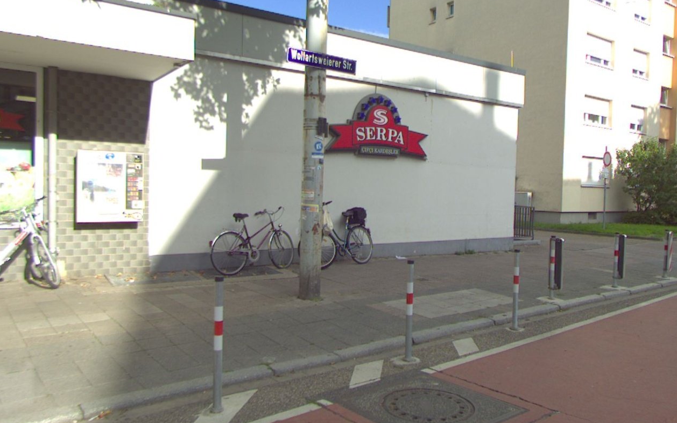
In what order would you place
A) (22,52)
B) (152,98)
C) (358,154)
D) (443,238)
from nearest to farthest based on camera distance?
1. (22,52)
2. (152,98)
3. (358,154)
4. (443,238)

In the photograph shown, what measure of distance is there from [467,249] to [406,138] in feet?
10.3

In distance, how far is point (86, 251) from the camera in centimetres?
809

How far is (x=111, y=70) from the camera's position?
25.8 ft

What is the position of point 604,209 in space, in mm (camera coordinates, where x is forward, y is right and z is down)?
(25559, 12814, -106)

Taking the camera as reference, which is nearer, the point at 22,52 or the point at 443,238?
the point at 22,52

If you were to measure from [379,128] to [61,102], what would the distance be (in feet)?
18.8

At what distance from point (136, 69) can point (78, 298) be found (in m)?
3.21

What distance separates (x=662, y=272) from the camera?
1086 centimetres

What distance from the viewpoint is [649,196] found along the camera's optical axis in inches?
970

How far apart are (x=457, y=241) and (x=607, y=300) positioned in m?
4.48

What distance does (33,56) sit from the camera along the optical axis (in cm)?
711

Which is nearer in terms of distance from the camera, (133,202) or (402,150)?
(133,202)

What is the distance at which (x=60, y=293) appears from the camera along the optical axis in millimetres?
7033

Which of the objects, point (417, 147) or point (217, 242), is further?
point (417, 147)

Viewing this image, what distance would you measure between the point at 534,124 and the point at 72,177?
2159 centimetres

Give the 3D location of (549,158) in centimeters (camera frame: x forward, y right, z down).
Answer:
(2419, 960, -232)

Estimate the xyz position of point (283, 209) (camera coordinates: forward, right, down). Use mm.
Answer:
(9758, -997, -44)

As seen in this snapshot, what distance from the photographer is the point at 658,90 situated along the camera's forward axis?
27.8 meters

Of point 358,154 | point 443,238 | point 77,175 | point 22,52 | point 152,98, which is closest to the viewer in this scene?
point 22,52

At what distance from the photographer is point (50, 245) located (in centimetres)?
711

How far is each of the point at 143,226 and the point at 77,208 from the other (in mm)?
1026

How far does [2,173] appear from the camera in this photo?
745cm
